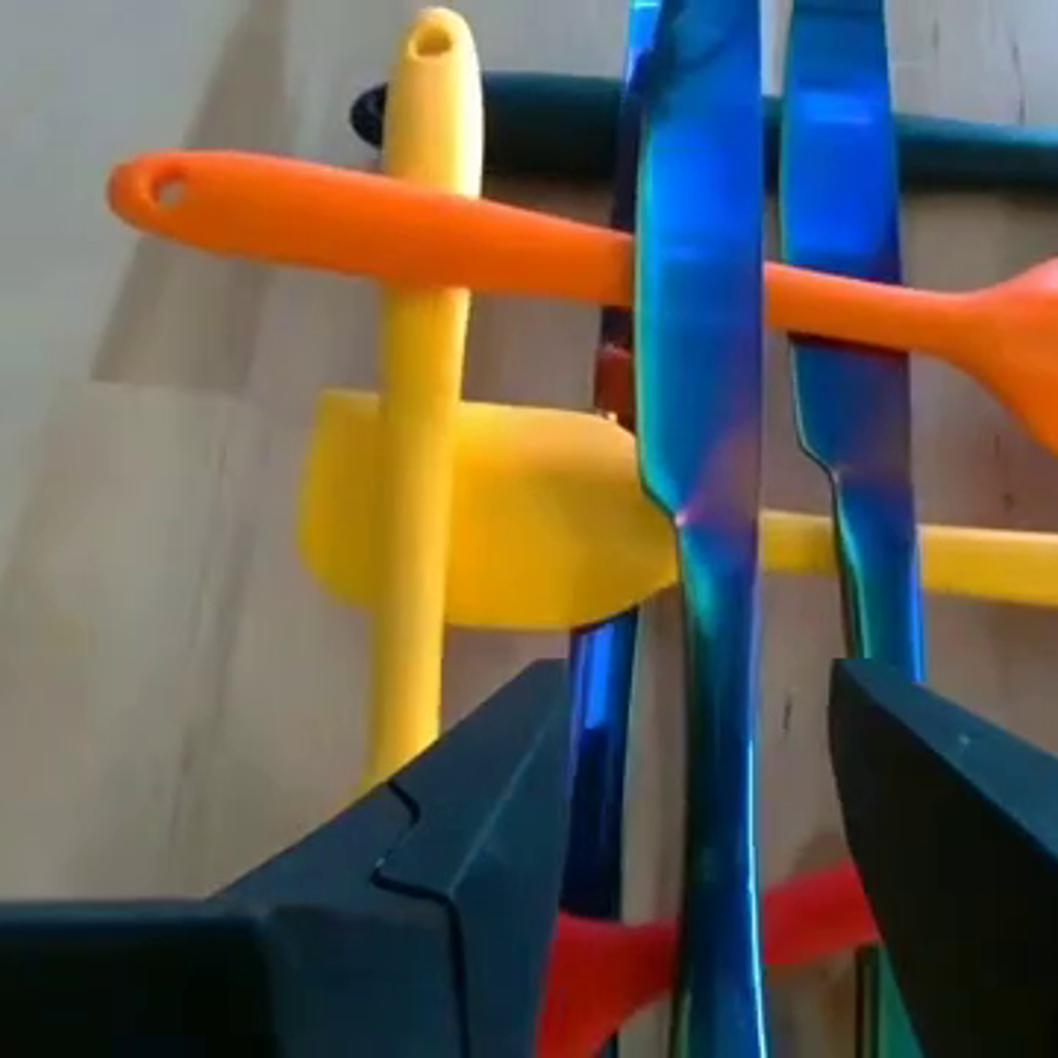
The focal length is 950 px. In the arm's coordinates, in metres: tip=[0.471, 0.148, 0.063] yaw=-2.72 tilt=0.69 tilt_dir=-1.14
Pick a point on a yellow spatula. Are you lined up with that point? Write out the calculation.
Yellow spatula: at (562, 533)
Where the gripper would land if lowered vertically: (696, 724)
Offset right in the image ≈ -0.020 m
Offset up in the image ≈ 0.032 m
Image right, in the arm's axes = (cos(yaw), sin(yaw)) = (cos(-2.72), sin(-2.72)) = (-0.912, -0.409)
Image up, in the arm's axes = (-sin(yaw), cos(yaw)) = (0.409, -0.912)
Move = offset right × image right + offset up × image up = -0.020 × (-0.912, -0.409) + 0.032 × (0.409, -0.912) = (0.031, -0.021) m
Target = tip + move = (0.471, 0.148) + (0.031, -0.021) = (0.502, 0.127) m
Length of the move = √(0.031² + (-0.021)²) = 0.037 m
Lined up (within 0.02 m)? 0.037 ≥ 0.02, so no
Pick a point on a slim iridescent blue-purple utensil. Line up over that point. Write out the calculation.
Slim iridescent blue-purple utensil: at (700, 166)
Where the gripper would land if lowered vertically: (696, 724)
Offset right in the image ≈ 0.003 m
Offset up in the image ≈ 0.089 m
Image right, in the arm's axes = (cos(yaw), sin(yaw)) = (cos(-2.72), sin(-2.72)) = (-0.912, -0.409)
Image up, in the arm's axes = (-sin(yaw), cos(yaw)) = (0.409, -0.912)
Move = offset right × image right + offset up × image up = 0.003 × (-0.912, -0.409) + 0.089 × (0.409, -0.912) = (0.034, -0.082) m
Target = tip + move = (0.471, 0.148) + (0.034, -0.082) = (0.505, 0.066) m
Length of the move = √(0.034² + (-0.082)²) = 0.089 m
Lined up before moving (within 0.02 m)? 0.089 ≥ 0.02, so no
